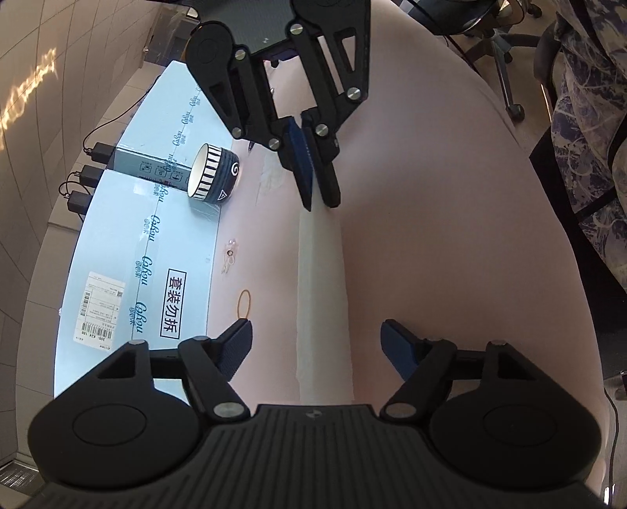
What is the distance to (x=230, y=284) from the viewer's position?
1.438 ft

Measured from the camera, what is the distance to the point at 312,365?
0.15m

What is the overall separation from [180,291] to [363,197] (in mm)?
423

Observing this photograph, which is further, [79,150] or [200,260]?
[79,150]

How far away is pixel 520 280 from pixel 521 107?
38.68 inches

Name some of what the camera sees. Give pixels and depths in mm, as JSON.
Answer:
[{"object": "pink table", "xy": [451, 243], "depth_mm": 145}]

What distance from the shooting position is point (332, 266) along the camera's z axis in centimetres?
18.0

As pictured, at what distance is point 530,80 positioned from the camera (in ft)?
2.26

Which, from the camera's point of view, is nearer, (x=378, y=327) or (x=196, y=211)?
(x=378, y=327)

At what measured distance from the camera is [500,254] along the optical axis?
119mm

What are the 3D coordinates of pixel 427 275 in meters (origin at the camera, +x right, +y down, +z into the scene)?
(0.063, 0.011, 0.153)

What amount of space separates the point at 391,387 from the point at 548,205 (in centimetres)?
12.8

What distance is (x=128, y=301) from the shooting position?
1.448ft

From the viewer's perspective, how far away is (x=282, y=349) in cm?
26.4

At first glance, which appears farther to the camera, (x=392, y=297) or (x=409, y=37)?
(x=409, y=37)

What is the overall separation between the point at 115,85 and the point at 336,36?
20.182 ft

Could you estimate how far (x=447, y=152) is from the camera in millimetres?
158

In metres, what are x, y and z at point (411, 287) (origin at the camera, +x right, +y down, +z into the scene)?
(0.056, 0.018, 0.160)
